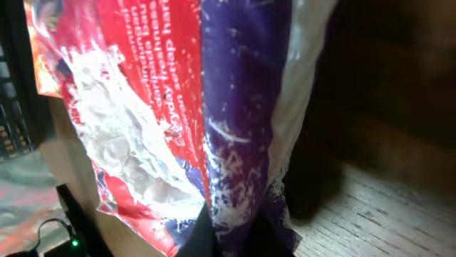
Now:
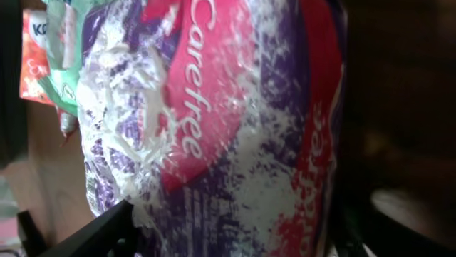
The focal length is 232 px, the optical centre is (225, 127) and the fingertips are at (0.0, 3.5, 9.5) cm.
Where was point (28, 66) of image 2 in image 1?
[40, 62]
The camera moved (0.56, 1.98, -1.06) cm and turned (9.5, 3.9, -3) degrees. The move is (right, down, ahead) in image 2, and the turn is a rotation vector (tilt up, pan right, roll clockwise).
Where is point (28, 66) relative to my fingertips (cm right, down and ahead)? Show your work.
In image 1: (40, 62)
Lens distortion: small
Without the rotation = (40, 62) rotated by (-9.5, -3.9, 3) degrees = (23, 89)
Disparity in y = 89 − 66 = 23 px
Pixels from centre = 89 − 127 = -38 px
Depth = (focal length × move down − pixels from centre × move ahead) ÷ disparity = (232 × 1.98 − (-38) × (-1.06)) ÷ 23 = (459.36 − 40.28) ÷ 23 = 419.08 ÷ 23 = 18.2 cm
Right of the camera ≈ -15.7 cm
Down from the camera ≈ -4.8 cm
Offset = (right, down, depth) − fingertips = (-15.7, -4.8, 18.2) − (0.0, 3.5, 9.5) = (-15.7, -8.3, 8.7) cm
Between the fingers? no
